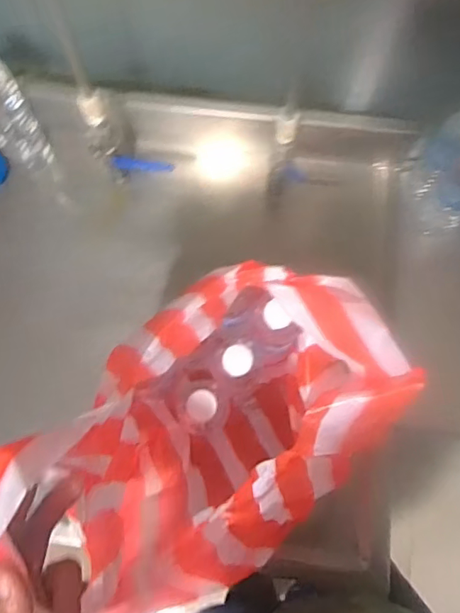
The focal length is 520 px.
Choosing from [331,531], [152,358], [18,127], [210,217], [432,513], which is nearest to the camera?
[152,358]

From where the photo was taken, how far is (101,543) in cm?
37.0

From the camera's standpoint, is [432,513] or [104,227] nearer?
[104,227]

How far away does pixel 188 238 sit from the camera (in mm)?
910

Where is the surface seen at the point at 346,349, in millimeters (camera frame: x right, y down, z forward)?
(111, 40, 499)

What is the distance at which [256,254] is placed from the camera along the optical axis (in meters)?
0.986

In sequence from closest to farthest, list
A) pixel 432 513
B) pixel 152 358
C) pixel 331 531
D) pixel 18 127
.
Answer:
pixel 152 358 < pixel 331 531 < pixel 18 127 < pixel 432 513

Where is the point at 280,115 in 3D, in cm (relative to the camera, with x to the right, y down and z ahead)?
(6.2, -23.6, 62.9)

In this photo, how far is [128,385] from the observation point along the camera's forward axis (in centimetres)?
42.7

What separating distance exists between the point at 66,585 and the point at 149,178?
2.118ft

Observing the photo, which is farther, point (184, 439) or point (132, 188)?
point (132, 188)

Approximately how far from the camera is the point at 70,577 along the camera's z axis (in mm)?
357

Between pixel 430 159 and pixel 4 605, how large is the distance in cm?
74.2

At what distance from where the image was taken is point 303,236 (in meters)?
1.006

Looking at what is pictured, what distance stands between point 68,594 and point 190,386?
386 millimetres

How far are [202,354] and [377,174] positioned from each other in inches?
15.72

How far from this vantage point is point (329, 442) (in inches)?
19.43

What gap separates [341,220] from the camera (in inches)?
39.85

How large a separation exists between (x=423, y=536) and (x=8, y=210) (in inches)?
56.98

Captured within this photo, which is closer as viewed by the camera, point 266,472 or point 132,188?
point 266,472

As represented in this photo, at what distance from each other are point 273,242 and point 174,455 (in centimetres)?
46.3

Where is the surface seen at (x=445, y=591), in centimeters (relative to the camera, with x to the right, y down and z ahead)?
(60.8, 80.2, 153.0)

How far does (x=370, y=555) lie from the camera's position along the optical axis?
66.8 cm
